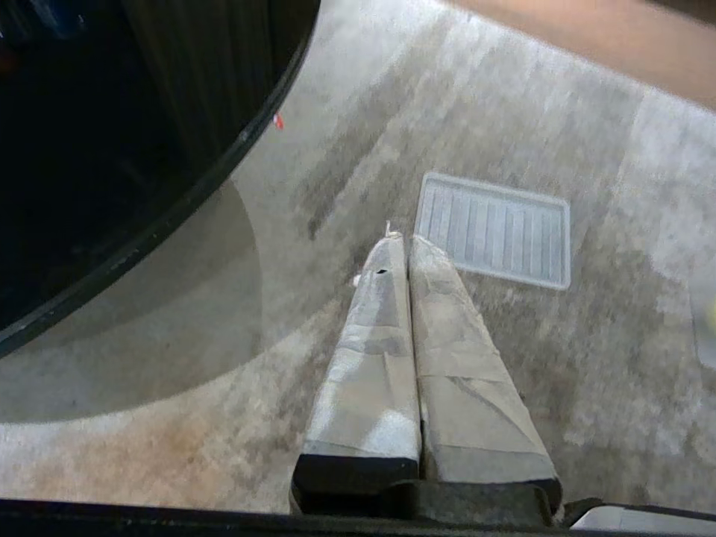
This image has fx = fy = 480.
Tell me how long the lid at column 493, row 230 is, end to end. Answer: 278 mm
